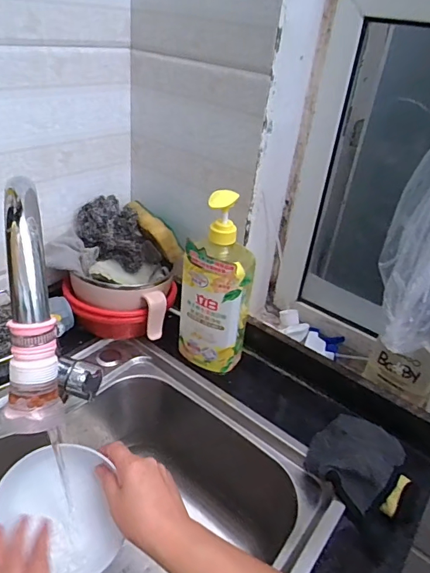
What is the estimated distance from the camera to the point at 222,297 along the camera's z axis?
57.2 centimetres

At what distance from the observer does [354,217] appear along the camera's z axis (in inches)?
51.13

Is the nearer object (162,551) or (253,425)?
(162,551)

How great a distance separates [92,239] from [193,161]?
20.0cm

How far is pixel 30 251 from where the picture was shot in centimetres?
28.5

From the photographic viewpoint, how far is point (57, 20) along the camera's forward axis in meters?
0.54

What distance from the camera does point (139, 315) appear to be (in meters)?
0.64

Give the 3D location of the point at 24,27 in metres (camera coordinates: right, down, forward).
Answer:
(-0.230, -0.314, 0.510)

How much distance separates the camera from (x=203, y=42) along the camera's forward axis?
1.820ft

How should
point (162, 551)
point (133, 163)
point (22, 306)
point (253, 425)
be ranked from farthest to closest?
1. point (133, 163)
2. point (253, 425)
3. point (162, 551)
4. point (22, 306)

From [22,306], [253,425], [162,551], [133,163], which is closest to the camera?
[22,306]

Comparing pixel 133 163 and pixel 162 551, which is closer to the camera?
pixel 162 551

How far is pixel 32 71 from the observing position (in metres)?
0.54

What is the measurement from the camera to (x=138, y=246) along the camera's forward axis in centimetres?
67.3

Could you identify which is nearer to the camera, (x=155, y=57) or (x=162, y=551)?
(x=162, y=551)

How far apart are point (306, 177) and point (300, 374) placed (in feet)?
0.99

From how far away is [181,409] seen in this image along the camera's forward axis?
0.63 meters

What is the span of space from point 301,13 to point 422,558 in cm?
78.8

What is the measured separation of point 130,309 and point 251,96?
339 mm

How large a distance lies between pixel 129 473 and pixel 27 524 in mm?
106

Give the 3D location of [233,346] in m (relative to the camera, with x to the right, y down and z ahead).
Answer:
(0.027, 0.087, 0.631)

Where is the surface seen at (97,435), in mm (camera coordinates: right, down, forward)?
(-171, 215, 634)

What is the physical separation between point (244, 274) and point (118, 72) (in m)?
0.37
